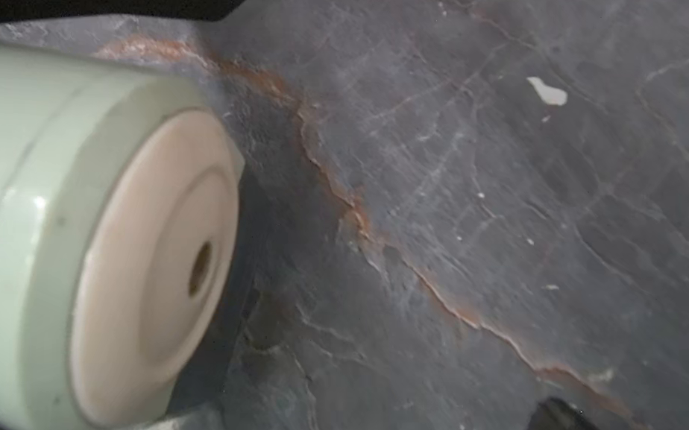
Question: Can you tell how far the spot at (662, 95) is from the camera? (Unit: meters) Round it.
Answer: 0.15

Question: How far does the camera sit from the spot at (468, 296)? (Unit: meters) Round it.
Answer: 0.14

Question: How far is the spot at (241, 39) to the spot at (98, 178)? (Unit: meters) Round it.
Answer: 0.11

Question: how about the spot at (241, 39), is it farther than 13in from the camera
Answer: no

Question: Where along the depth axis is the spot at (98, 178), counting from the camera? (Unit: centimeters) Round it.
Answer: 6

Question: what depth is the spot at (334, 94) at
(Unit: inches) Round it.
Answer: 6

